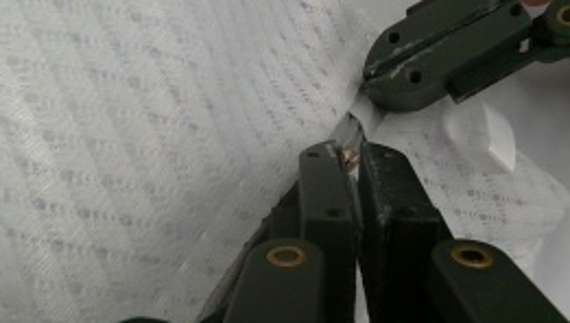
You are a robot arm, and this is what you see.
The estimated depth of pixel (x=260, y=258) from the camera is 2.8 inches.
Relative to the camera, pixel (x=212, y=230) sits at a depth of 4.2 inches.
Along the camera's viewing axis, pixel (x=490, y=195) is 5.9 inches out.
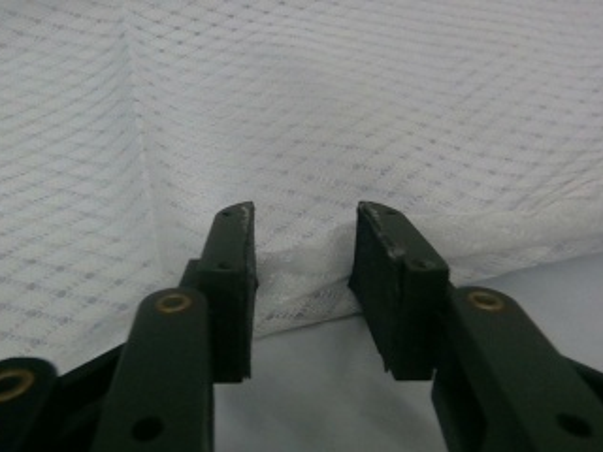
The estimated depth of pixel (x=36, y=240) from the camera is 5.0 inches.
Relative to the camera, pixel (x=353, y=181) sits at a depth of 5.6 inches.
Along the camera's viewing axis, pixel (x=473, y=161) is 5.8 inches out.
